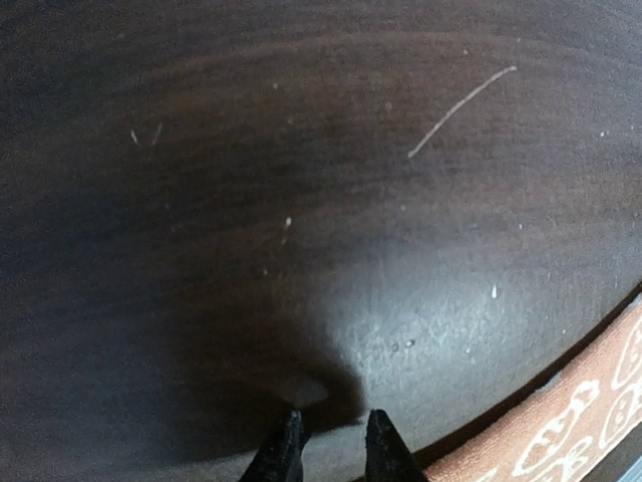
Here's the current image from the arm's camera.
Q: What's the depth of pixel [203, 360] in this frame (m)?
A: Around 0.085 meters.
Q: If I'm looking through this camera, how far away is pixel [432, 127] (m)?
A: Roughly 0.088 meters from the viewpoint.
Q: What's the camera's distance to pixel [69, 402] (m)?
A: 0.077 meters, roughly.
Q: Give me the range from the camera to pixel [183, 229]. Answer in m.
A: Approximately 0.078 meters.
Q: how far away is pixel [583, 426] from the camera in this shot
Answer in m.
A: Its depth is about 0.133 meters.
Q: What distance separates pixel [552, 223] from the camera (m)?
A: It's roughly 0.105 meters from the lens.
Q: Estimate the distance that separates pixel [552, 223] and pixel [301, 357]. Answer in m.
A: I'd say 0.099 meters.
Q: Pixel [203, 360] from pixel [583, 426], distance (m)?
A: approx 0.193 meters
